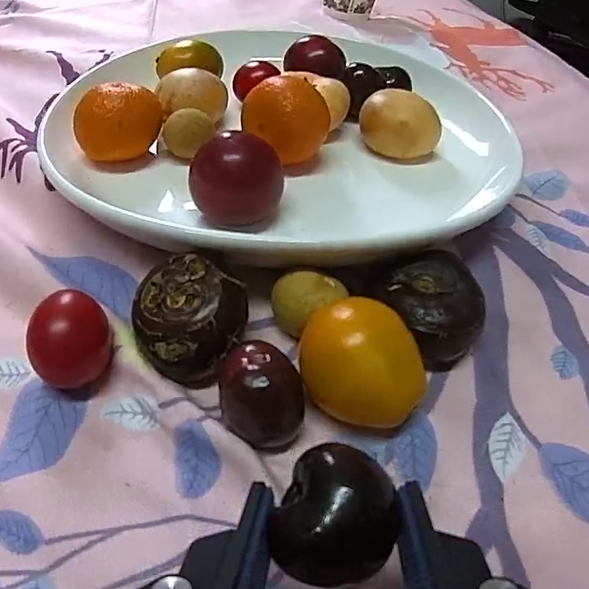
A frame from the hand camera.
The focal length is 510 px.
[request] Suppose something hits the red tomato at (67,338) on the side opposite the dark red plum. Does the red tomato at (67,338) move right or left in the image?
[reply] Right
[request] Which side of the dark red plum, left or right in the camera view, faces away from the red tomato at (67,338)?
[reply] Right
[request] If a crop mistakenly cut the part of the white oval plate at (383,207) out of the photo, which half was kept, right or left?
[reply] Left
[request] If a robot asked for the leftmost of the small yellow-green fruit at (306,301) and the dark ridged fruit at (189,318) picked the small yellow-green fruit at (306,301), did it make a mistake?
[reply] Yes
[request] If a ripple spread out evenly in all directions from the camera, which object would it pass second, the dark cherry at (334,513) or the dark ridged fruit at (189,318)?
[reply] The dark ridged fruit
